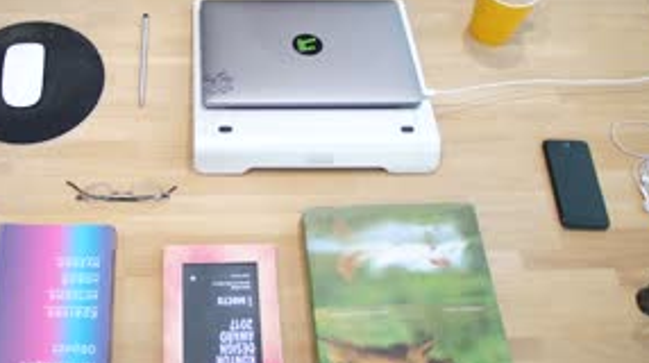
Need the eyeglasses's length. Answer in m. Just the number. 0.14
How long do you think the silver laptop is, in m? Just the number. 0.29
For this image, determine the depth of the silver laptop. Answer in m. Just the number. 1.28
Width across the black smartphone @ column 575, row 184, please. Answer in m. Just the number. 0.06
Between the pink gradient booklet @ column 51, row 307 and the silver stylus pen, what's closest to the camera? pink gradient booklet
